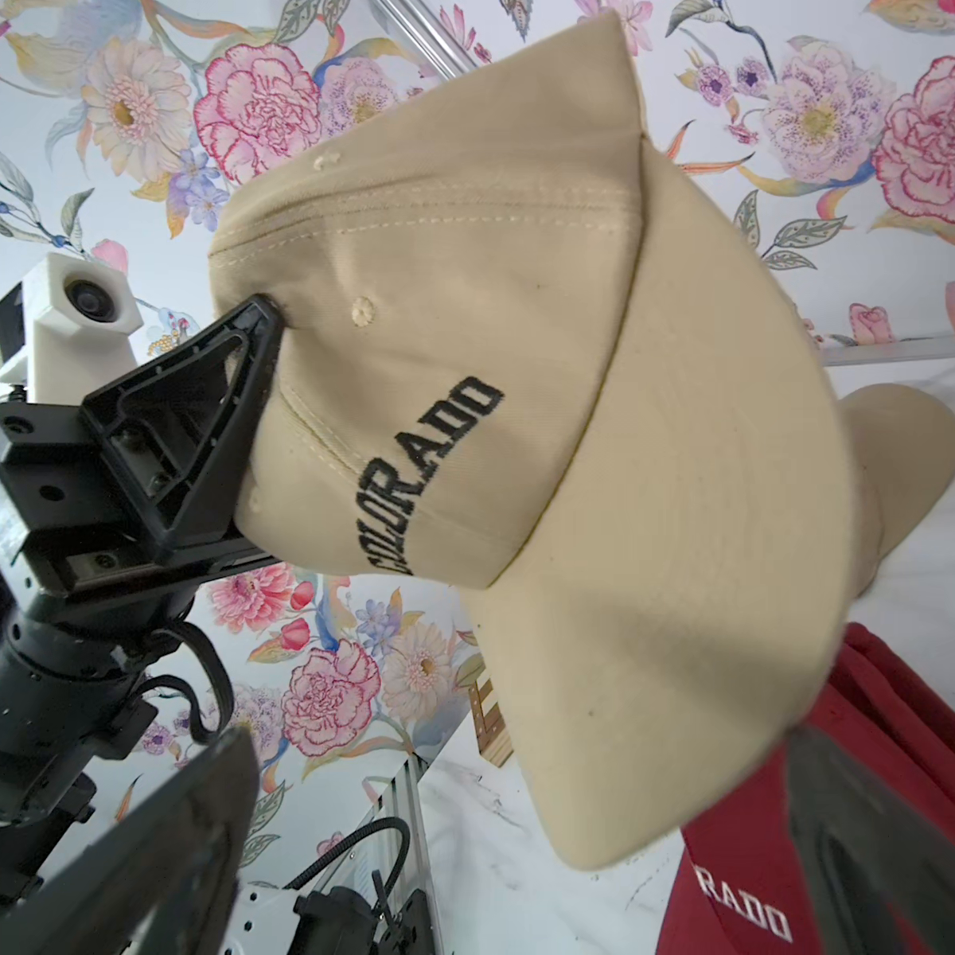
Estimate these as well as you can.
A person stands in front of the camera, facing it. Which of their hands, left or right, is nearer to the brim at <687, 505>?
left
Want the brim at <687, 505> farther from the image centre? Push it from which side, left or right?
left
